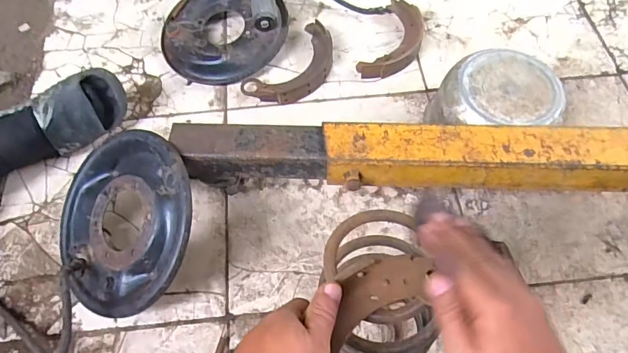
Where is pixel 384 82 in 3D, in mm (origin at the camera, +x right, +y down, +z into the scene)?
(141, -189, 898)

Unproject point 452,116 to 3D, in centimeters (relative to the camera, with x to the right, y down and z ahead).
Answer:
(22.9, -10.0, 73.6)

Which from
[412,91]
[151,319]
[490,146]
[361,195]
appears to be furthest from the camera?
[412,91]

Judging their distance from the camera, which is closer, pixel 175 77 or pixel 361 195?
pixel 361 195

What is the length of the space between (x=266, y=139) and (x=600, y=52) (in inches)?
29.17

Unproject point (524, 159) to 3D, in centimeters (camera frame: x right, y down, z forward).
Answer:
(29.4, -2.4, 62.2)

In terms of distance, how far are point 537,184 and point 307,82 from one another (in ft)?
1.46

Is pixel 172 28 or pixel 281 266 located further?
pixel 172 28

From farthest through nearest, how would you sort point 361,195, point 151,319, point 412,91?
point 412,91
point 361,195
point 151,319

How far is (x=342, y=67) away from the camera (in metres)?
0.92

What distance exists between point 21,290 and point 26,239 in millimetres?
86

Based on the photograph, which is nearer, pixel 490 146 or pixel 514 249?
pixel 490 146

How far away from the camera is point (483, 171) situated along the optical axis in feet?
2.07

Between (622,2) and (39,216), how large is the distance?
4.130 ft

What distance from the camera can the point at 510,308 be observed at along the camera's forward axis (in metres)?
0.30

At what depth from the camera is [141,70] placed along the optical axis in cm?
92.4

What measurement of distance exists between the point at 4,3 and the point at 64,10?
5.60 inches

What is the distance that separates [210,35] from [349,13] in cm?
30.9

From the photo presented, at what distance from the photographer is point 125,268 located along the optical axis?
65.2cm

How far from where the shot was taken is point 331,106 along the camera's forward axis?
86.1 cm

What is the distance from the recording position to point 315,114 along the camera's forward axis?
855 mm

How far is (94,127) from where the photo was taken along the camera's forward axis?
804mm

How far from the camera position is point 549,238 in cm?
74.5
